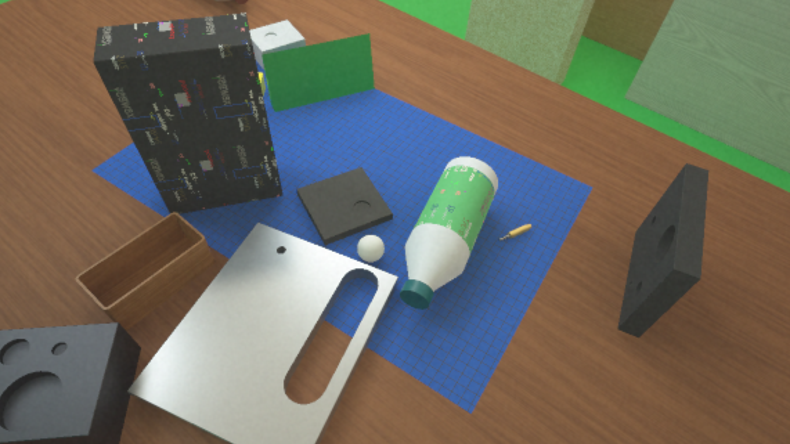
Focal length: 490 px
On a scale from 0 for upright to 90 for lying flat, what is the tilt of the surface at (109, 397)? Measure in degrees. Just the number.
0
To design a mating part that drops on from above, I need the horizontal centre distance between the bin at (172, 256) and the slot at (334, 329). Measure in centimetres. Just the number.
19.4
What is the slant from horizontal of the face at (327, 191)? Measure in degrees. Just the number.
0
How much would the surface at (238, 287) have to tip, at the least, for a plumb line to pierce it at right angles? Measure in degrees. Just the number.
0
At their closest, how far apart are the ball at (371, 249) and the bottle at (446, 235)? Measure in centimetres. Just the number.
2.4
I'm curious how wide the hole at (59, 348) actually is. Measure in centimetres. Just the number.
1.1
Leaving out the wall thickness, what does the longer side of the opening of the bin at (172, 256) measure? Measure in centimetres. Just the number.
10.3
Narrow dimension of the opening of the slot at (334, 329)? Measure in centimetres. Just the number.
3.8
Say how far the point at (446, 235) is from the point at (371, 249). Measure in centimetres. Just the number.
8.2
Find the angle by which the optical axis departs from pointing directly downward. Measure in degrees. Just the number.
38
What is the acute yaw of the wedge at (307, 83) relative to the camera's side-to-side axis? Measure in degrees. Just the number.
24
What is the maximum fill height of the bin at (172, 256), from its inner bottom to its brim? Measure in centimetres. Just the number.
4.0
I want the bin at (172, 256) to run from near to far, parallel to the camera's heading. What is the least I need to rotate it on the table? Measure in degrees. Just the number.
37
